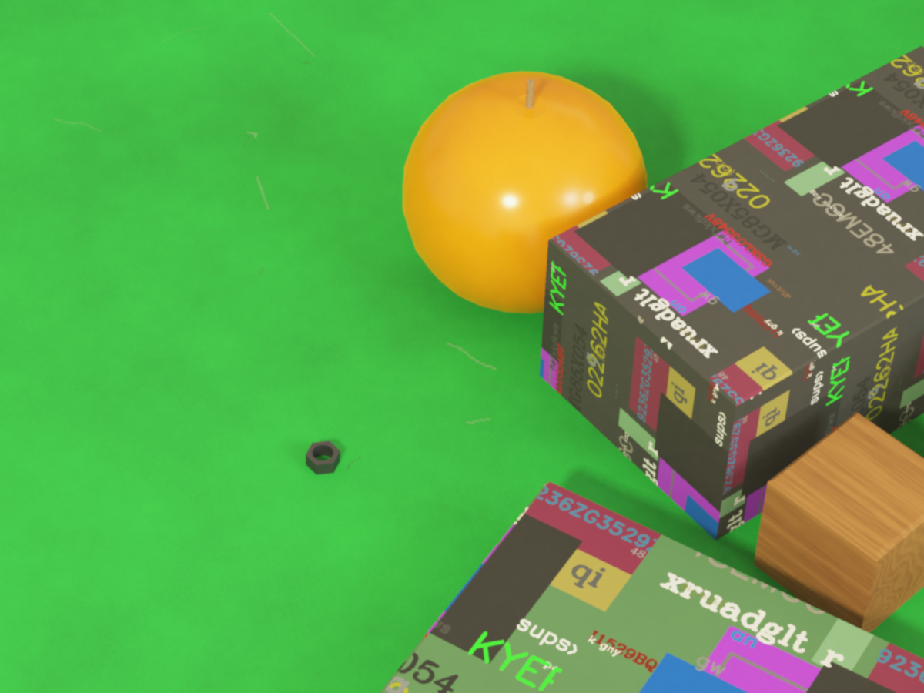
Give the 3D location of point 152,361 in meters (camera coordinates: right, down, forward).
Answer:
(-0.103, 0.005, 0.803)

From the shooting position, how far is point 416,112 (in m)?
0.894

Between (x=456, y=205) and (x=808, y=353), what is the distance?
4.98 inches

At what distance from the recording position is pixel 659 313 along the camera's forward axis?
734 mm

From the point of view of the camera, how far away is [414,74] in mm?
909

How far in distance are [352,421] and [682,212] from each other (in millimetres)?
126

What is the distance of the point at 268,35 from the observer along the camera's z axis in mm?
924

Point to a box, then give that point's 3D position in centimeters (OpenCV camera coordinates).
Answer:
[752, 299], at (8.9, -1.4, 73.9)

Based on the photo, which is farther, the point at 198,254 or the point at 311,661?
the point at 198,254

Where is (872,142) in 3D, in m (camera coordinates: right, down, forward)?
(0.134, -0.067, 0.791)

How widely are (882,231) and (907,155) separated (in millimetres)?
38

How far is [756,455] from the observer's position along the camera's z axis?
736mm

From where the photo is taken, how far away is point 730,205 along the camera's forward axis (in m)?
0.769

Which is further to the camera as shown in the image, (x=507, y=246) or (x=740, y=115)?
(x=740, y=115)

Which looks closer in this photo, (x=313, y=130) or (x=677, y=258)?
(x=677, y=258)

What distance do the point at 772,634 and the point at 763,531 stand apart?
45mm

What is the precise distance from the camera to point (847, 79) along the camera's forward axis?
0.912 m

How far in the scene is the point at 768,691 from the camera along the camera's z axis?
0.682 meters
